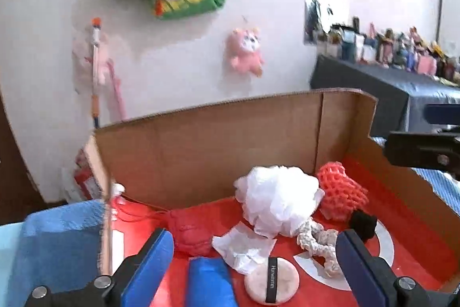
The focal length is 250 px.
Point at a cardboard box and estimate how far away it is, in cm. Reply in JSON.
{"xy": [176, 159], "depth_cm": 27.5}
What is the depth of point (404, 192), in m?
0.28
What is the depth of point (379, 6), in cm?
117.3
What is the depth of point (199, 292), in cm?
20.6
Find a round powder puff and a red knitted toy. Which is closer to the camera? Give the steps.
Round powder puff: at (256, 281), depth ≈ 22.0 cm
Red knitted toy: at (344, 197), depth ≈ 28.2 cm
Comparison: 22.0 < 28.2
Closer to the camera: round powder puff
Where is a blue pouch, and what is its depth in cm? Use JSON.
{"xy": [210, 301], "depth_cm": 19.9}
